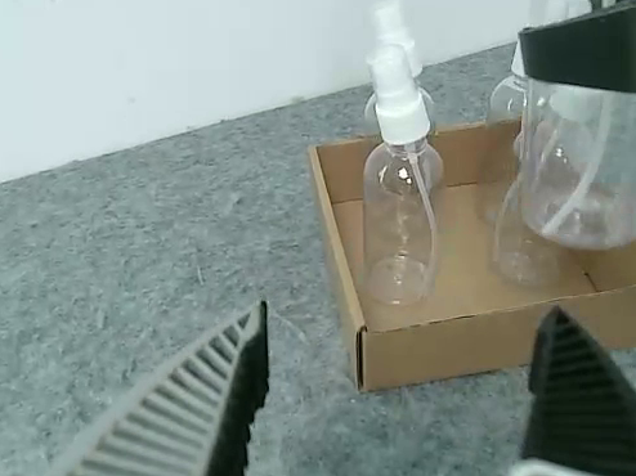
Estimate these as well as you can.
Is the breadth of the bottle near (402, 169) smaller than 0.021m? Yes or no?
No.
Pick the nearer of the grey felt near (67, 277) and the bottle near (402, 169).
bottle
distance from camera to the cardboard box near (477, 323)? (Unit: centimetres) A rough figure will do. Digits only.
27
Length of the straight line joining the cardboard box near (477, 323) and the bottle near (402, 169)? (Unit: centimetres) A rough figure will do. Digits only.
8
